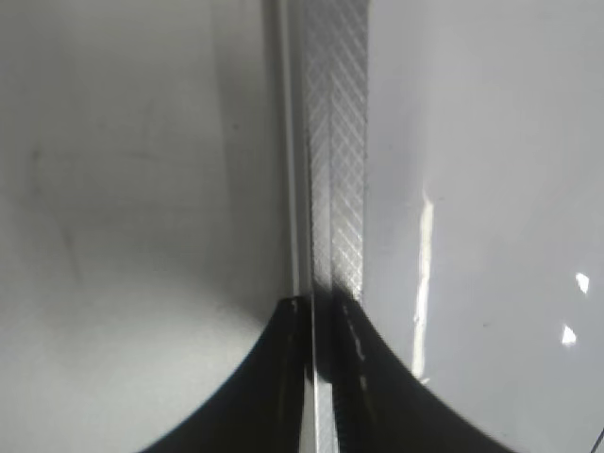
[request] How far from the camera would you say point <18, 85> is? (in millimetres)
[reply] about 86 mm
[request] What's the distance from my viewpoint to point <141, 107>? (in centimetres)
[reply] about 9.3 cm
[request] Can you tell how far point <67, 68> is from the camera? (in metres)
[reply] about 0.086 m
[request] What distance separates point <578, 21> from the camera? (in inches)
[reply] about 4.9 in
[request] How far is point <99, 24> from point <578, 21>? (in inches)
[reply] about 4.7 in
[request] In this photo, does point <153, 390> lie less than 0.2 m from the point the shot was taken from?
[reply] yes
